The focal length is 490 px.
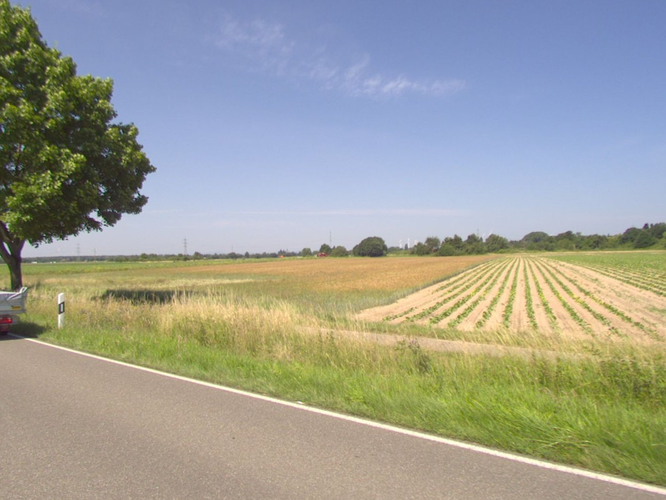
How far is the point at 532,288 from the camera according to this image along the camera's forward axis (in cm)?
3581

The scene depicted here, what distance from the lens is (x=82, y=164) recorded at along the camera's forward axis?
18.5m

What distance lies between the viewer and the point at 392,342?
42.0 feet

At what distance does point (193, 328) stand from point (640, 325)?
14.6m

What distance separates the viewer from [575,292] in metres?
31.9

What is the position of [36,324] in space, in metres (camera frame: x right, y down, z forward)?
(-5.89, 1.44, 9.30)

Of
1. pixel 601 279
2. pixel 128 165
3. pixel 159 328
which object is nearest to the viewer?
pixel 159 328

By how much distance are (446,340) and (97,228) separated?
46.7ft

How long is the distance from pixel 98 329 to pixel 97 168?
1133cm

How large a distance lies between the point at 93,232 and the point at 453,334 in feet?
47.3

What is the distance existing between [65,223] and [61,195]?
121 cm

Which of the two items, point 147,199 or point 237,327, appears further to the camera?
point 147,199

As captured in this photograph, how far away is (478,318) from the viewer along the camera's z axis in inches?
767

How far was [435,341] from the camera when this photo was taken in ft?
43.0

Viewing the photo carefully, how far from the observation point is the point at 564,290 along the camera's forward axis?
33.4 metres

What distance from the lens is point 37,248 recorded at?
68.5 feet

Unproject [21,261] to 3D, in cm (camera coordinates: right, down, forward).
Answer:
(-1457, 52, 2181)

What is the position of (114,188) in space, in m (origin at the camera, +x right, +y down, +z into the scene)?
(-9.63, -2.62, 20.91)

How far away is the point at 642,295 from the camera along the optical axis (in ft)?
96.1

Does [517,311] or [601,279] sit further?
[601,279]

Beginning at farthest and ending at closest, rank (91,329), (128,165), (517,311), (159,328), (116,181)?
1. (116,181)
2. (517,311)
3. (128,165)
4. (159,328)
5. (91,329)

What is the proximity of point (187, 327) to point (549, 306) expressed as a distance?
1876 cm

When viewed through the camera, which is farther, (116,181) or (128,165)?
(116,181)
